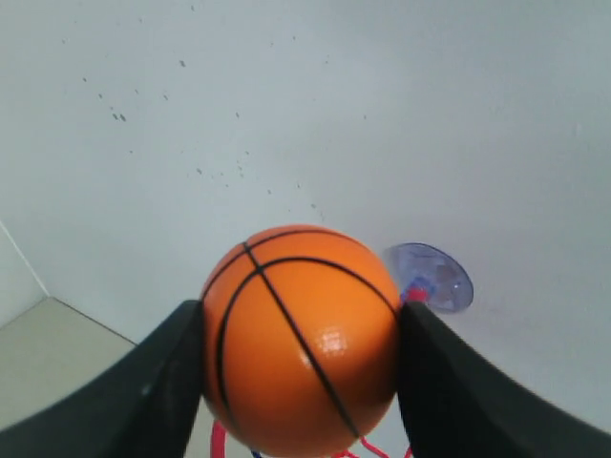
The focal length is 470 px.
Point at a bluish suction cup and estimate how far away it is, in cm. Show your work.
Location: (418, 266)
Endpoints: (386, 261), (473, 293)
Apparent span = √((473 - 386)² + (293 - 261)²) = 93 px
Real span ≈ 4.3 cm
Depth = focal length × real span / apparent span = 470 × 4.3 / 93 = 21.7 cm
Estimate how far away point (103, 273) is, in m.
0.55
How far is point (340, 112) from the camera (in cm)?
20.3
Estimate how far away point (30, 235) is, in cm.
67.0
